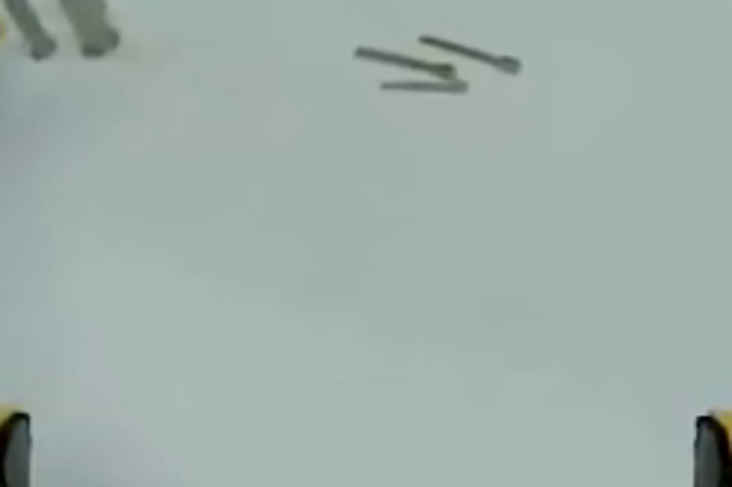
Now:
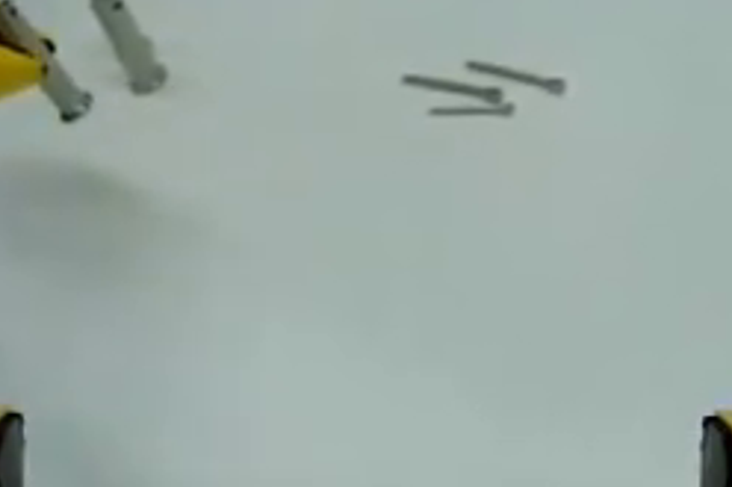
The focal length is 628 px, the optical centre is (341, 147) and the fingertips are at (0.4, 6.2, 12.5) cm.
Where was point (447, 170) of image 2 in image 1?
[407, 147]
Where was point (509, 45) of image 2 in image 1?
[468, 23]
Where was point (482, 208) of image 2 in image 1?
[435, 186]
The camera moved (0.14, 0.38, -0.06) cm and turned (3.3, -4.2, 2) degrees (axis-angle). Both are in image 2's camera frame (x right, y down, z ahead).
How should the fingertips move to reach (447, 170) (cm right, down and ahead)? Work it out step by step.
In image 1: (407, 147)
Lens distortion: too large to triangulate
Depth by eye ≈ 26.6 cm
Right of the camera = (x − centre x) × depth ÷ focal length = (447 − 341) × 26.6 ÷ 628 = 4.5 cm
Down from the camera = (y − centre y) × depth ÷ focal length = (170 − 147) × 26.6 ÷ 628 = 1.0 cm
Offset = (right, down, depth) − fingertips = (4.5, 1.0, 26.6) − (0.4, 6.2, 12.5) = (4.1, -5.2, 14.1) cm
Would closing now pinch that exact spot? no
